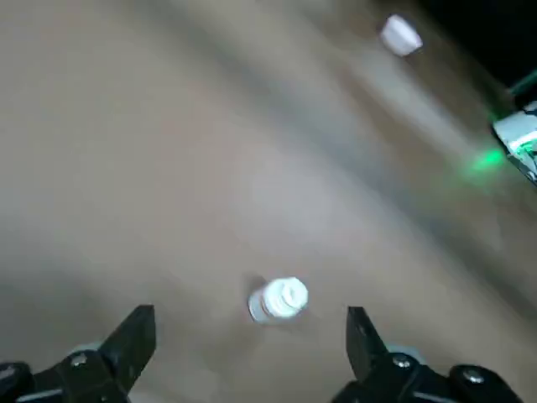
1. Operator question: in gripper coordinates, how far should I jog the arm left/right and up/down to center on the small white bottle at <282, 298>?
Go 17 millimeters right and 44 millimeters down.
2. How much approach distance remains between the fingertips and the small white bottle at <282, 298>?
Looks like 119 millimeters.
